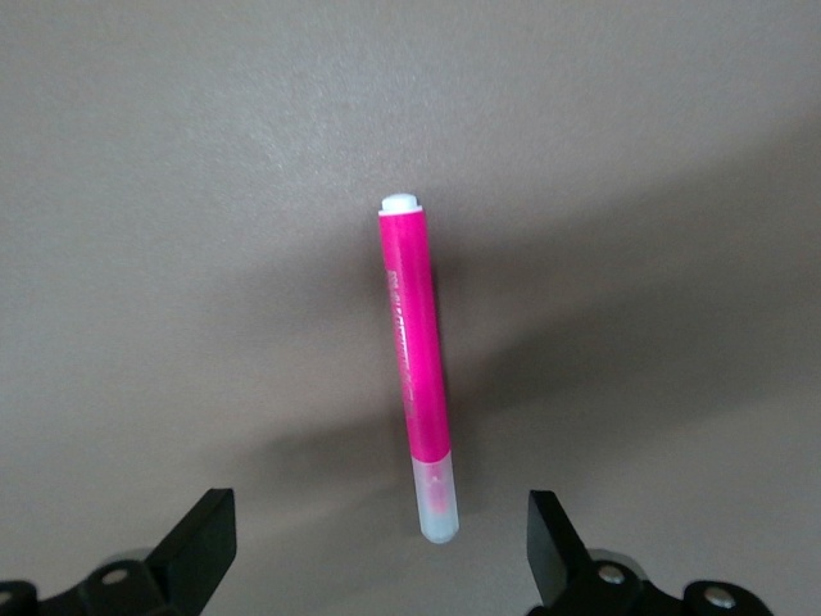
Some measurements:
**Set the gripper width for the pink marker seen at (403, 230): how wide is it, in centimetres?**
1.4cm

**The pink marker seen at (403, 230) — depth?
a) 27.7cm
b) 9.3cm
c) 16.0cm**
c

